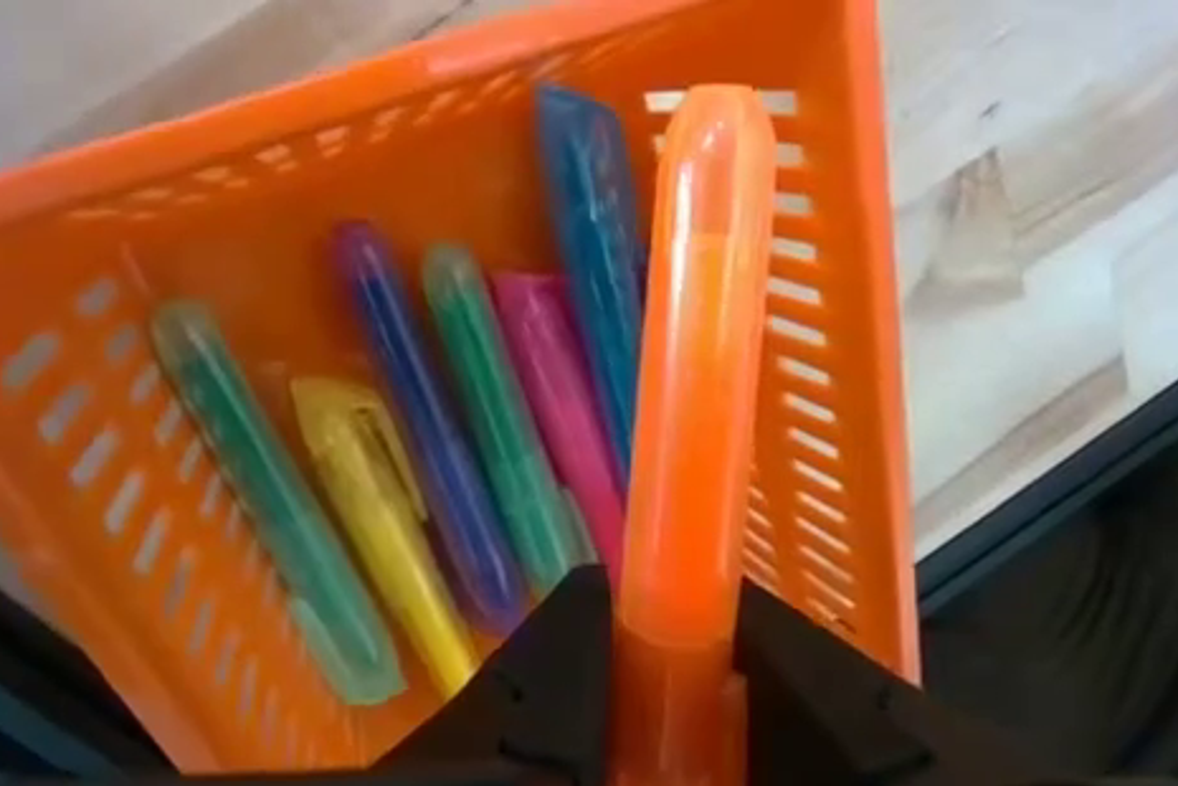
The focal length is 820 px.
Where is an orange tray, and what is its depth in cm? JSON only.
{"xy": [8, 280], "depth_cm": 9.5}
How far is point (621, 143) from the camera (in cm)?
13.9
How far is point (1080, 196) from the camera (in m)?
0.185
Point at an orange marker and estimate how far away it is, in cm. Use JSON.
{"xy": [685, 381], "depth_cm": 7.8}
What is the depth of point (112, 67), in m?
0.116
